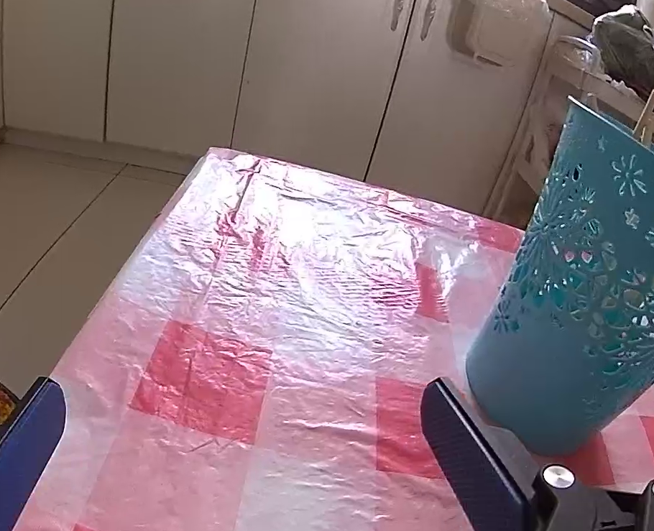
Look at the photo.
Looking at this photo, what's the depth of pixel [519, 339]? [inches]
8.0 inches, roughly.
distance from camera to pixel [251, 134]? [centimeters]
Its depth is about 112.0 centimeters.
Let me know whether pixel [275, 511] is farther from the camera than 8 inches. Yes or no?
no
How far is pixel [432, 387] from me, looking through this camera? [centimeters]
11.2 centimeters or so.
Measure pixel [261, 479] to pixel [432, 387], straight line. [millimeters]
Roughly 88 millimeters.
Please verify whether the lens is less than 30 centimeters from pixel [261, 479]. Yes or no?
yes
